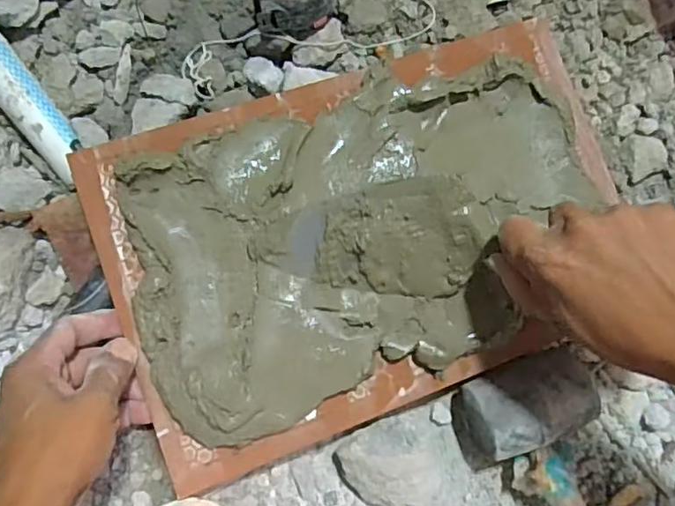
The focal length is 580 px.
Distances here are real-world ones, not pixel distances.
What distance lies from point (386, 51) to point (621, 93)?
0.21m

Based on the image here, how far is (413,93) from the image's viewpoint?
1.457 ft

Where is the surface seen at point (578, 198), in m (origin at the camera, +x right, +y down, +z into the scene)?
(0.187, -0.043, 0.466)

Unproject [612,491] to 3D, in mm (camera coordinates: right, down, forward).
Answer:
(224, 194, 504)

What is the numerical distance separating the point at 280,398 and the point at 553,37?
1.233 feet

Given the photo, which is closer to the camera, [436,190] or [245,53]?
[436,190]

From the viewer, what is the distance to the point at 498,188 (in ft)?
1.52

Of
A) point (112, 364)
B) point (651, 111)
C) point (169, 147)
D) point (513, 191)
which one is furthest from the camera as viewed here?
point (651, 111)

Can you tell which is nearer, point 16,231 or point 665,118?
point 16,231

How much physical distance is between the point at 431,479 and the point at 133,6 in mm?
429

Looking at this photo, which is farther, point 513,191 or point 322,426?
point 513,191

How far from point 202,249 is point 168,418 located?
117mm

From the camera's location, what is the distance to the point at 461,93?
18.03 inches

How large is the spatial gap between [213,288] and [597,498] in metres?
0.36

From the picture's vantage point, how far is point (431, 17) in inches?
19.21

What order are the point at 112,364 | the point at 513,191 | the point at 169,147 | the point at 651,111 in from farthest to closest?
the point at 651,111 → the point at 513,191 → the point at 169,147 → the point at 112,364

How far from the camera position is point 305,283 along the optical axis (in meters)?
0.42

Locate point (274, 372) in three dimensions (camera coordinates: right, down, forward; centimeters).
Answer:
(-4.3, 8.2, 40.4)

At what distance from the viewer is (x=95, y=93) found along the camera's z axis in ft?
1.43

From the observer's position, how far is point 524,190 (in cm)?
46.5

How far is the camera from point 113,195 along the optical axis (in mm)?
404

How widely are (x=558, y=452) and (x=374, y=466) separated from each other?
0.14 meters

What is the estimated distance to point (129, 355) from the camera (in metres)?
0.39
